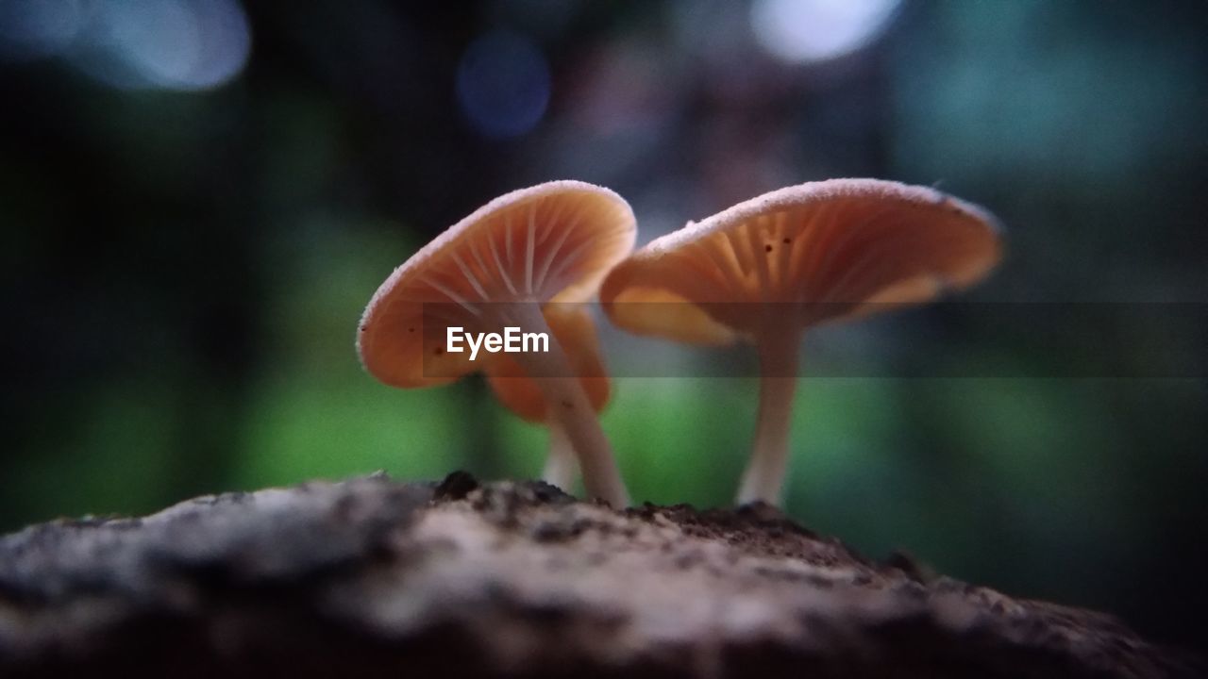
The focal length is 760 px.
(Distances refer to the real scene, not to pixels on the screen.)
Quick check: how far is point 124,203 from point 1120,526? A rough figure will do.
about 7 centimetres
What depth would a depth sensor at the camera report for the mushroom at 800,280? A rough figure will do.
about 4 centimetres
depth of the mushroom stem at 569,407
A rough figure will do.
about 4 centimetres
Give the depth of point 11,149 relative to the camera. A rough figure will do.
about 5 centimetres
